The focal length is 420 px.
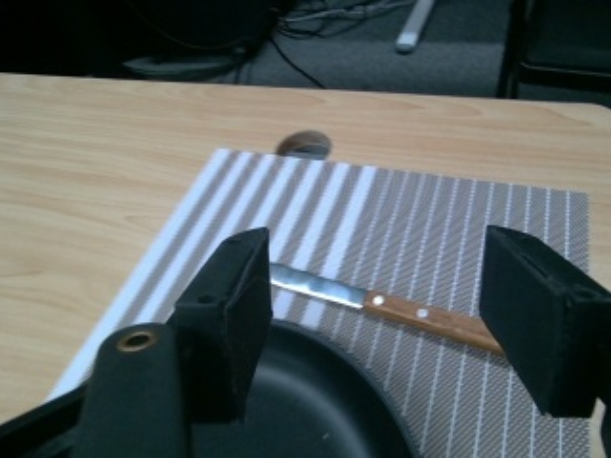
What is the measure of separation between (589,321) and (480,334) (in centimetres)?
16.9

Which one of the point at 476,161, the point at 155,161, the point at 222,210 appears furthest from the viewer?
the point at 155,161

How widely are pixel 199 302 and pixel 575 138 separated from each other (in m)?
0.34

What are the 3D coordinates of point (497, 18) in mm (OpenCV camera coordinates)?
(767, -844, 1586)

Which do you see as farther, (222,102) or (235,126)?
(222,102)

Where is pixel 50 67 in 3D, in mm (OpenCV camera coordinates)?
(-927, -591, 1596)

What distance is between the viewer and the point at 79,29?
1.45 meters

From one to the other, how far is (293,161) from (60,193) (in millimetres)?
217

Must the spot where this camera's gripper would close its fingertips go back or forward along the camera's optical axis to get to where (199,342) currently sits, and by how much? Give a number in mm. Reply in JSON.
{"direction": "back", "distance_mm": 40}

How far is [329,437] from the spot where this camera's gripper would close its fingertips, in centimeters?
14.1

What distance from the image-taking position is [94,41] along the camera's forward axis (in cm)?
150.8

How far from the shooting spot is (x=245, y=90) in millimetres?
437

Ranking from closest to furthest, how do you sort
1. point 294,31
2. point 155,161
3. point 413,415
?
1. point 413,415
2. point 155,161
3. point 294,31

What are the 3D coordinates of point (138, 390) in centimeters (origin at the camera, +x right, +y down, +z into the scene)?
(-2.2, 2.2, 5.7)

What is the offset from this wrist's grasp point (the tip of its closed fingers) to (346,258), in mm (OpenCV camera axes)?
(10, 12, 173)

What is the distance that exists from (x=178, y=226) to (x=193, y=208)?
0.062 ft

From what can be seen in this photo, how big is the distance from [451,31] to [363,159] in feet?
5.05

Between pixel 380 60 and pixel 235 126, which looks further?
pixel 380 60

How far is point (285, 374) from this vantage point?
0.23 metres

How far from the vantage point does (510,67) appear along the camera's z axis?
0.81 metres

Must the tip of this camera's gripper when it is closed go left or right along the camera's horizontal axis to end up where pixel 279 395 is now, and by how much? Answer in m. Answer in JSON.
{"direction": "left", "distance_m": 0.033}

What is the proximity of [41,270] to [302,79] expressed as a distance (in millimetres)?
1404

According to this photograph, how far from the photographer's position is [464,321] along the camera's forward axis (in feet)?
0.74

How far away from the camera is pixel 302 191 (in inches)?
13.06

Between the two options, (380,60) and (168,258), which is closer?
(168,258)

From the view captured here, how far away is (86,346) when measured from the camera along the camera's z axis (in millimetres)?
288

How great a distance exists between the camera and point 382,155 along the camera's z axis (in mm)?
338
